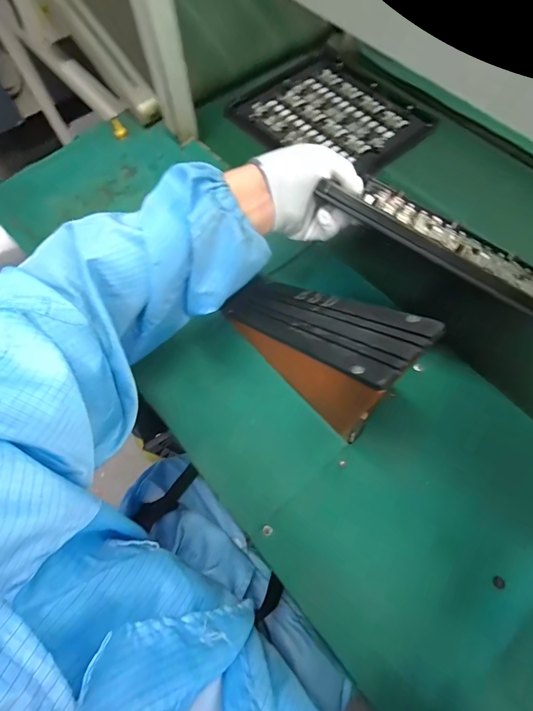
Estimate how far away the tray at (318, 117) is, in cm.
63.4
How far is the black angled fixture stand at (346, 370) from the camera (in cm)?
36.5
